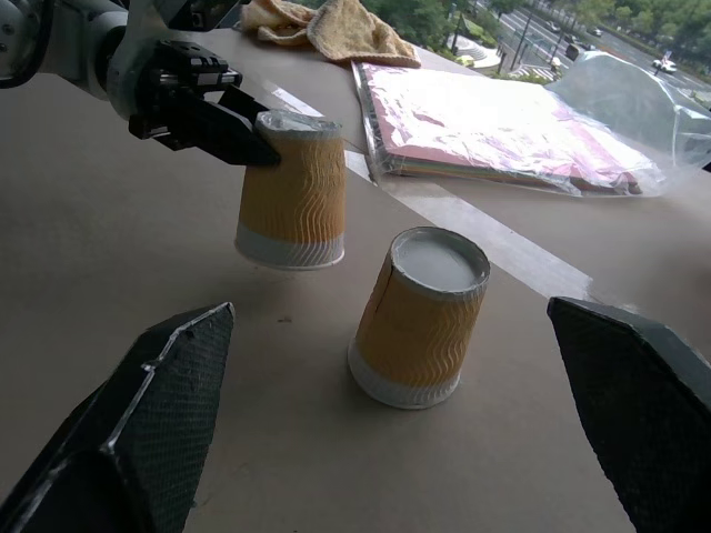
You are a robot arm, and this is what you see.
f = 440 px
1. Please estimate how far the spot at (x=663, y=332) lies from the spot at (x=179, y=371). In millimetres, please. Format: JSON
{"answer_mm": 82}
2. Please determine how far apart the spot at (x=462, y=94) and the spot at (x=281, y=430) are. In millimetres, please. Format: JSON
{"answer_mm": 515}
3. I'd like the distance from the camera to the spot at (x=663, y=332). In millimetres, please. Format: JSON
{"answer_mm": 72}
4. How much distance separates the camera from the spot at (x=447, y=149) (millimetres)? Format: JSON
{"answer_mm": 446}
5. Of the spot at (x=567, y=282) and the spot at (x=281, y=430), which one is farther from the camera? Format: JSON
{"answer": "spot at (x=567, y=282)"}
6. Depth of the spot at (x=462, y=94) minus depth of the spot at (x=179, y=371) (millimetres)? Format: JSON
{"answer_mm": 514}
